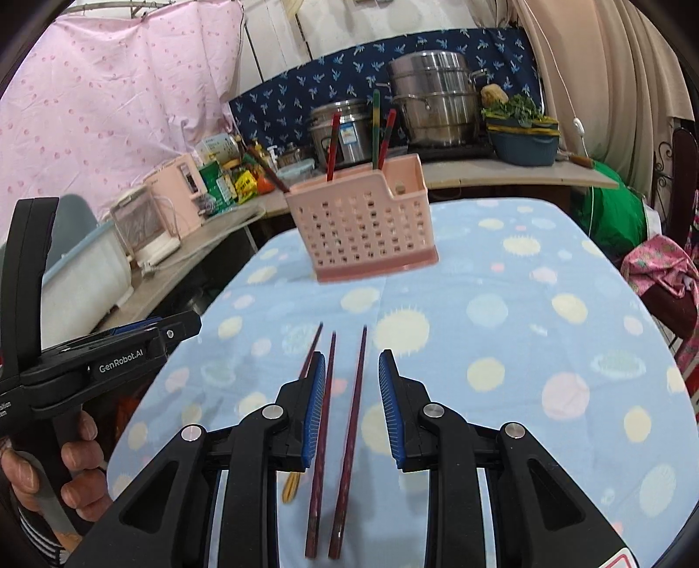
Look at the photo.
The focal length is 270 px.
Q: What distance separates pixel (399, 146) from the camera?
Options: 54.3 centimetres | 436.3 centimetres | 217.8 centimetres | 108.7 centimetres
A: 108.7 centimetres
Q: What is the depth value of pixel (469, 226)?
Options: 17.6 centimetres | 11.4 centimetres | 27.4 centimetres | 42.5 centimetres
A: 42.5 centimetres
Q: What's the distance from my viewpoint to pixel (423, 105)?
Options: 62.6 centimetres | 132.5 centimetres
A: 62.6 centimetres
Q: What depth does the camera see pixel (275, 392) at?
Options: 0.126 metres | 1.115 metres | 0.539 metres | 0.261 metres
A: 0.261 metres
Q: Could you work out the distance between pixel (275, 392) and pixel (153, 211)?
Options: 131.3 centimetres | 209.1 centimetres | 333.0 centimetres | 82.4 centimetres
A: 82.4 centimetres
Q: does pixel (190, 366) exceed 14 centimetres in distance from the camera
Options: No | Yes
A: Yes
